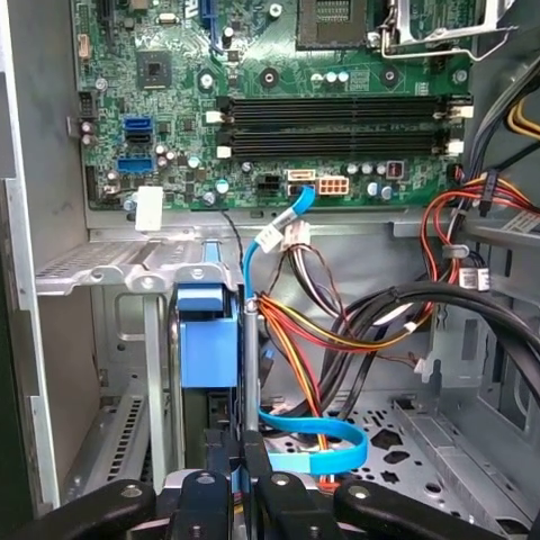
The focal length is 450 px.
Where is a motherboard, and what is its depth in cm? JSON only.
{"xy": [231, 104], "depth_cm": 27.2}
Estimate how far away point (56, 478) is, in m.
0.17
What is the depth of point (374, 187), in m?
0.28
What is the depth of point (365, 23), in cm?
26.8
